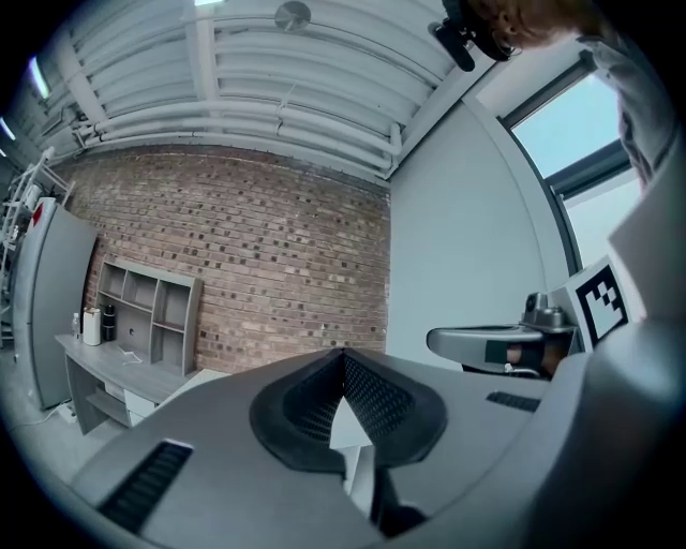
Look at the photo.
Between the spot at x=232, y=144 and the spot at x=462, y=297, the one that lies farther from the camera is the spot at x=232, y=144.
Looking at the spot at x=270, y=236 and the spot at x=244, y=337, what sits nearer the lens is the spot at x=244, y=337.
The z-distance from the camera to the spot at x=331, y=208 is 1.276 metres.
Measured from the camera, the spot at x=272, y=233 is 1.073 metres away.
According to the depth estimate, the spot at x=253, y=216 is 1.045 metres from the camera.
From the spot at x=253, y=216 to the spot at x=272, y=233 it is 0.199 metres.
